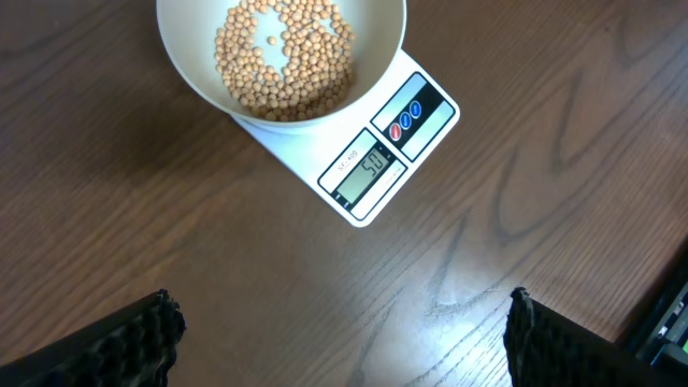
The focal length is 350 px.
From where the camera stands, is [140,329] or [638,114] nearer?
[140,329]

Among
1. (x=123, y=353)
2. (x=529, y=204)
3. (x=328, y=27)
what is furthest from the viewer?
(x=529, y=204)

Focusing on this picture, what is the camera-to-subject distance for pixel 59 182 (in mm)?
308

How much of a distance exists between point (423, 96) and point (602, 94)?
0.666ft

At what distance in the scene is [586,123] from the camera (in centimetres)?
36.0

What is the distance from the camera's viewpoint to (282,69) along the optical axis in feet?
0.945

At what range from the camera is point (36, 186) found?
306mm

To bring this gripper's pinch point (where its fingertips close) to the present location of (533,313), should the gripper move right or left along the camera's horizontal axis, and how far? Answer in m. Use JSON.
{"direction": "right", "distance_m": 0.048}

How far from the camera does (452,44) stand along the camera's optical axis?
13.87 inches

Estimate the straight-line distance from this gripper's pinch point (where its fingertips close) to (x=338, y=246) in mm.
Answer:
232

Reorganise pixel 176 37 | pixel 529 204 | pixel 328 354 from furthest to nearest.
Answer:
pixel 529 204, pixel 328 354, pixel 176 37

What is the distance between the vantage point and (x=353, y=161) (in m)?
0.314

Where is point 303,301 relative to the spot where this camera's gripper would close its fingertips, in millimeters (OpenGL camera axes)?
(-38, -65, -225)

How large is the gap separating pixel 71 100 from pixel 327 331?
315 millimetres

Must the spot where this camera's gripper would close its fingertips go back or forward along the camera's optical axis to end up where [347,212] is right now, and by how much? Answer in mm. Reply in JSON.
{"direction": "forward", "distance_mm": 217}

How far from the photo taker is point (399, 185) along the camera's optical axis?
320 mm

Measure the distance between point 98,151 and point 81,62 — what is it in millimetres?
84

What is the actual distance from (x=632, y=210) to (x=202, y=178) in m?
0.431

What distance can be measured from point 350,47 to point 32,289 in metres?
0.346

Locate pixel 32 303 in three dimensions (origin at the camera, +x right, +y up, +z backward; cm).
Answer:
(-27.1, -9.5, -29.9)

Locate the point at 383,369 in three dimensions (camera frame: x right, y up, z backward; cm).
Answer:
(3.4, -16.2, -32.2)

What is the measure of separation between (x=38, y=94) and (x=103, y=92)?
56 millimetres

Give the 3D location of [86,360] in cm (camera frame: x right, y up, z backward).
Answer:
(-4.9, -3.1, -6.5)

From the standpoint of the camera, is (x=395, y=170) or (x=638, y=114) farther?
(x=638, y=114)

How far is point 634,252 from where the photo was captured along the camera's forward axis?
355mm

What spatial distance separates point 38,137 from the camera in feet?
1.016

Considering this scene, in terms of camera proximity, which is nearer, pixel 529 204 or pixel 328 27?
pixel 328 27
